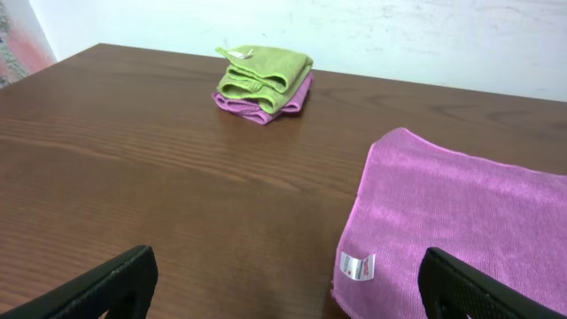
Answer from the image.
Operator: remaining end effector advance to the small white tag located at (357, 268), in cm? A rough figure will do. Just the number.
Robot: 12
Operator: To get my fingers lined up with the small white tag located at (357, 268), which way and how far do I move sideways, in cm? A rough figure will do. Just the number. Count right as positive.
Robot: 7
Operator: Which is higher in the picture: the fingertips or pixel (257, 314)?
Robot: the fingertips
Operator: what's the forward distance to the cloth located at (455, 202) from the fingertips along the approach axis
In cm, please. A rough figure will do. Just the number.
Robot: 20
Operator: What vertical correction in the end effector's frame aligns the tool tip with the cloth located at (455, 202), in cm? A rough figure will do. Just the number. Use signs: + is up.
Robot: -12
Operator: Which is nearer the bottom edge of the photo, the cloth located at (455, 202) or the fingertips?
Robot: the fingertips
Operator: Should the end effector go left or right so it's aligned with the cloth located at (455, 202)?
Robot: right
